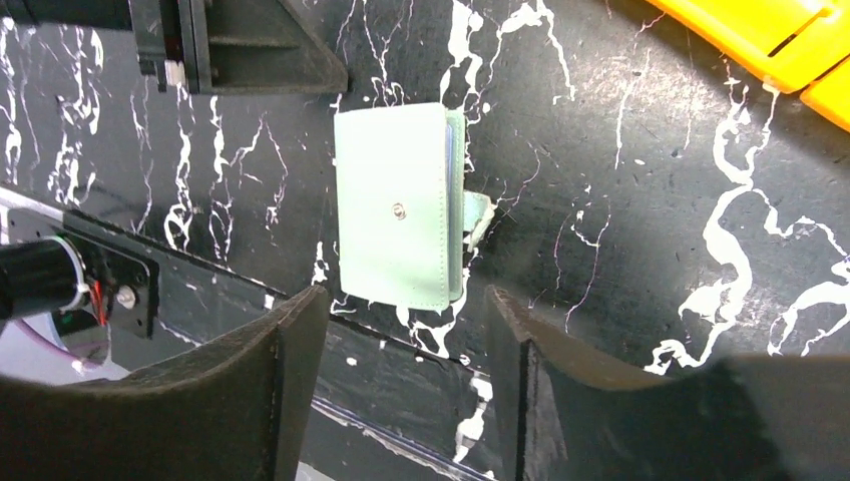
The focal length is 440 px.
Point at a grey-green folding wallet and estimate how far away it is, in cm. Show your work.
Position in the image: (399, 142)
Endpoints: (410, 105), (418, 307)
Apparent span = sqrt((418 - 410)**2 + (307 - 105)**2) = 202 px
Real span ~ 10.5 cm
Depth = focal length * real span / apparent span = 440 * 10.5 / 202 = 22.9 cm
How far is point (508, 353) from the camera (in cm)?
10.4
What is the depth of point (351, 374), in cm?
29.3
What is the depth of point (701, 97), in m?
0.189
